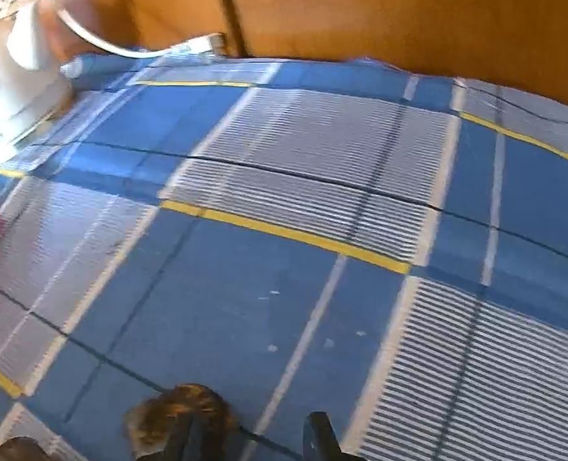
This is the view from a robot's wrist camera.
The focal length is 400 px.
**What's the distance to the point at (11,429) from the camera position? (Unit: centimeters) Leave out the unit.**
16.4

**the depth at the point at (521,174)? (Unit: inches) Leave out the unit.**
9.4

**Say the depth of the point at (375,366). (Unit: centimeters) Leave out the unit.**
17.0

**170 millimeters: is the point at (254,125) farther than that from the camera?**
Yes

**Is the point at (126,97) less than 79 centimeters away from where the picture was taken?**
Yes

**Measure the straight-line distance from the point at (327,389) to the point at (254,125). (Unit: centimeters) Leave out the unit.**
21.4

